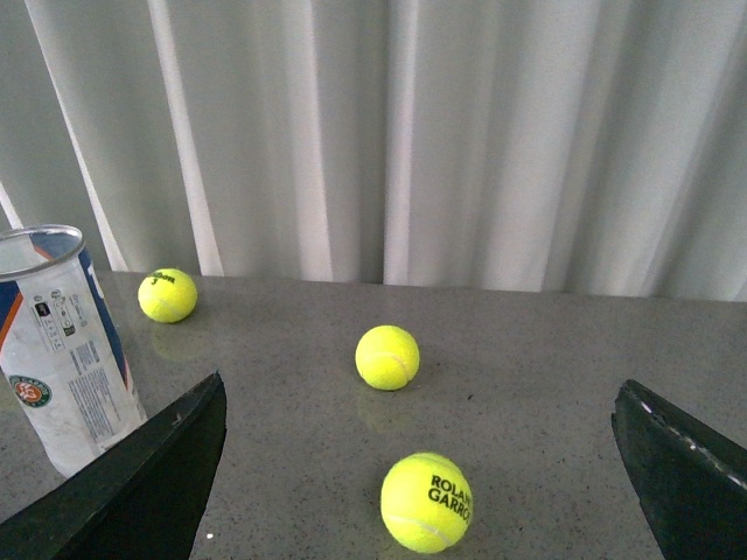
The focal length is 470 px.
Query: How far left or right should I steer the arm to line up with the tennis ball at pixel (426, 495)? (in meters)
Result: Close to 0.028 m to the right.
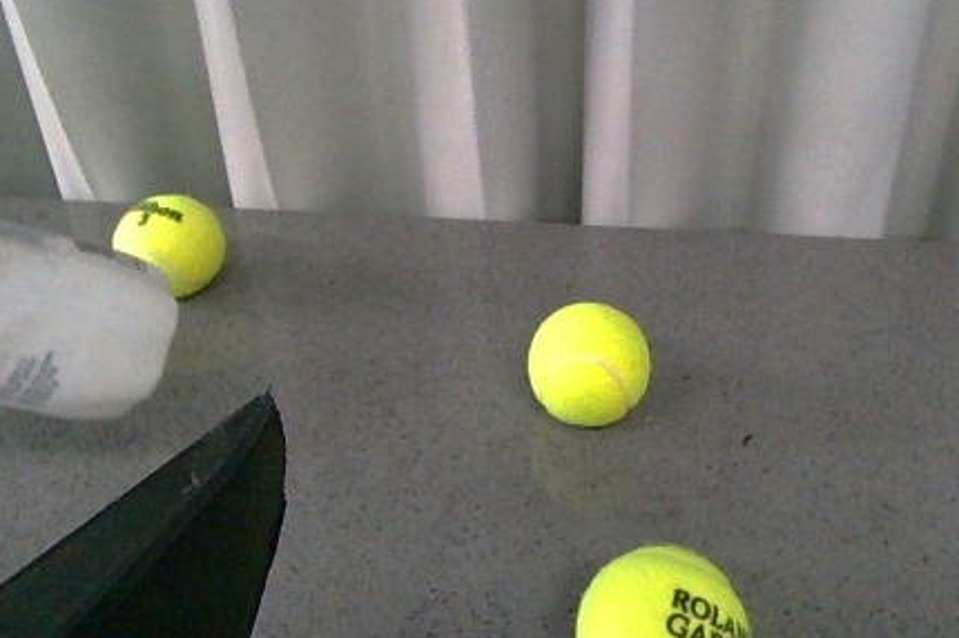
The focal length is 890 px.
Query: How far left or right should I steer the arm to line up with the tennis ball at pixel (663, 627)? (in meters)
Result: Close to 0.026 m to the right.
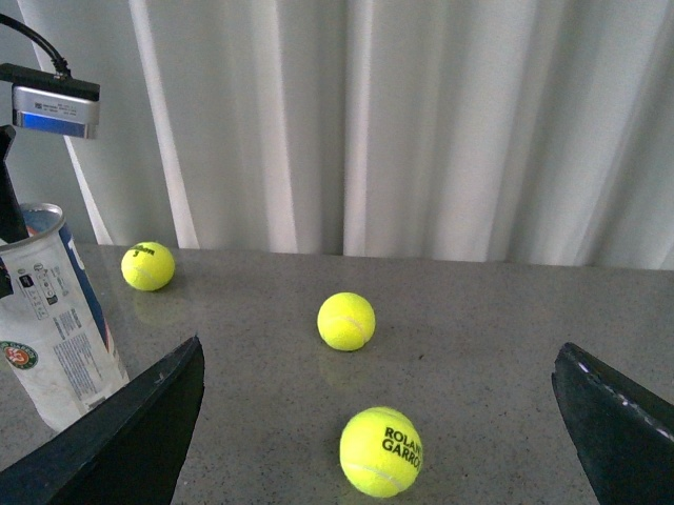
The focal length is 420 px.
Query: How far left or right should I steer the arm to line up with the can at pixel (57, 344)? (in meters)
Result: Close to 0.229 m to the left.
